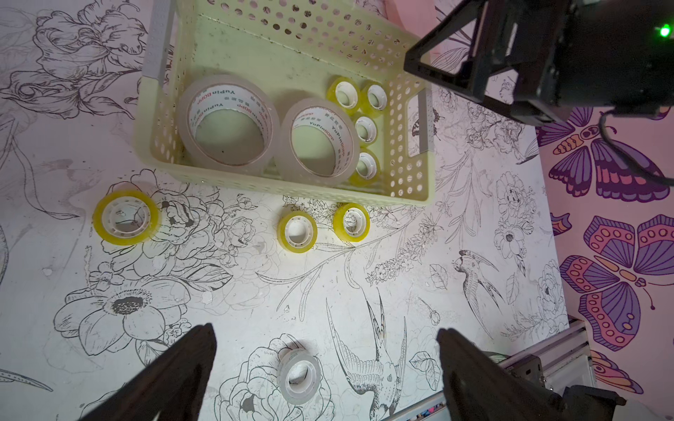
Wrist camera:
1. how far up or down should you move the gripper, in its own frame, to line up on the pale yellow-green storage box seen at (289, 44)? Tell me briefly.
Moving 13 cm up aligns it.
2. Tell me the horizontal and vertical moves to align the end effector with the large tape roll seen at (216, 92). Tell me briefly.
I'd say 11 cm to the left and 8 cm up.
3. If we only count the gripper's forward direction, how far is the pale yellow-green storage box from the fingertips? Tell me briefly.
31 cm along the approach axis.
4. The small yellow roll seen at (349, 221): how far in front of the fingers, along the direction the hand points? Tell me briefly.
Something like 22 cm.
5. Do we move right or left to line up with the small yellow roll seen at (349, 221)? Tell me briefly.
right
6. How far forward, along the gripper's axis, is the large tape roll seen at (216, 92) from the tips of the jaws? Tell me briefly.
I'd say 21 cm.
